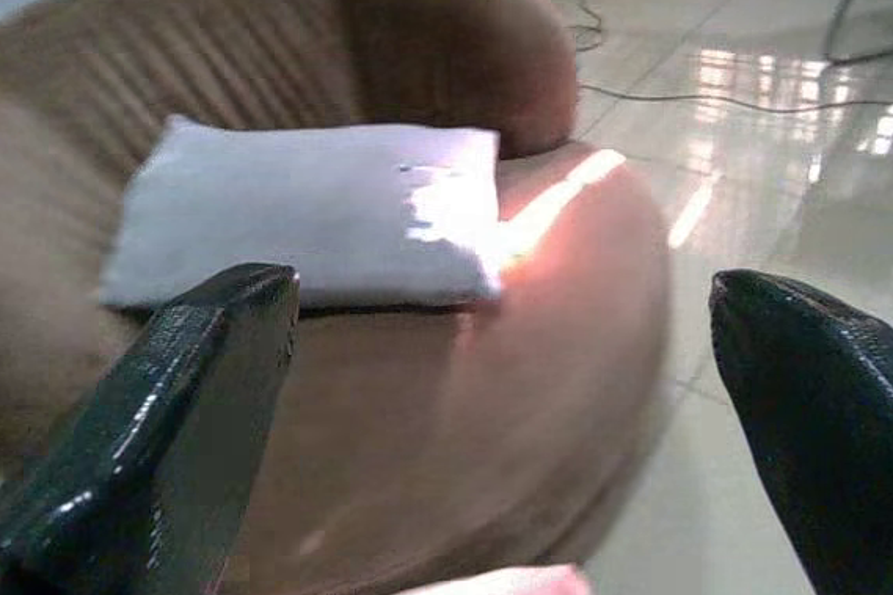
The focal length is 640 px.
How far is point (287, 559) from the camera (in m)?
0.514
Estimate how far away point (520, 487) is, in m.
0.549
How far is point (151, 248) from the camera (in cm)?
63.9
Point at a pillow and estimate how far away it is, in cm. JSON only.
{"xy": [382, 212], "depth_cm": 61.7}
